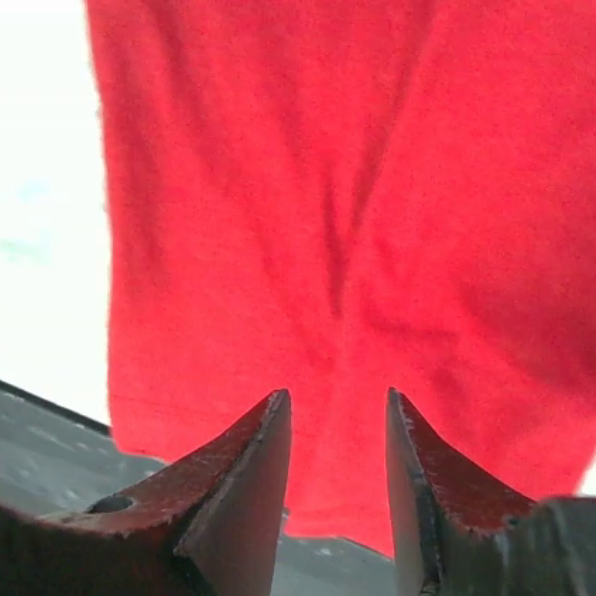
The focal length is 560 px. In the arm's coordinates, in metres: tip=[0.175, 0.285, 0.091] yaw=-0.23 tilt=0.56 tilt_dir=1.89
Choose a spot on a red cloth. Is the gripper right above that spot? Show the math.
Red cloth: pixel (452, 204)
Spot straight below the gripper: (404, 313)
Error right in the image ≈ 0.016 m
Error up in the image ≈ 0.042 m
Image right, in the arm's axes = (cos(yaw), sin(yaw)) = (cos(-0.23), sin(-0.23)) = (0.974, -0.228)
Image up, in the arm's axes = (-sin(yaw), cos(yaw)) = (0.228, 0.974)
Move = error right × image right + error up × image up = 0.016 × (0.974, -0.228) + 0.042 × (0.228, 0.974) = (0.025, 0.037) m
Target = tip + move = (0.175, 0.285) + (0.025, 0.037) = (0.200, 0.322) m
Distance to move = √(0.025² + 0.037²) = 0.045 m
Lined up (within 0.02 m)? 0.045 ≥ 0.02, so no
